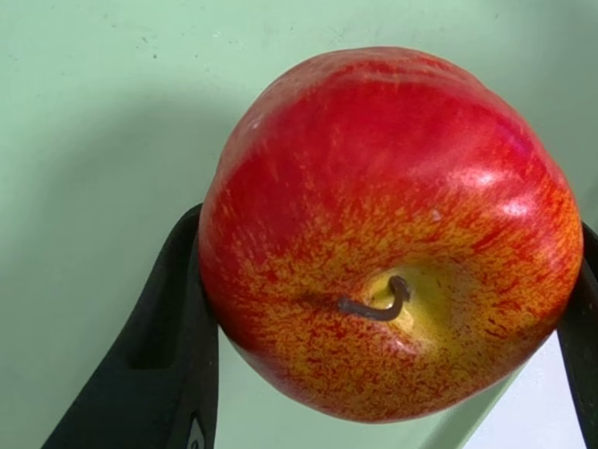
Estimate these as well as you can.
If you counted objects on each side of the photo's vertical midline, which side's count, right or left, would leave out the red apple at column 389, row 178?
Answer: Left
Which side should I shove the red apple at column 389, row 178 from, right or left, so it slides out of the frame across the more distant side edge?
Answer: Right
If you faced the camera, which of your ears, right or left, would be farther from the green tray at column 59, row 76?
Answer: Left
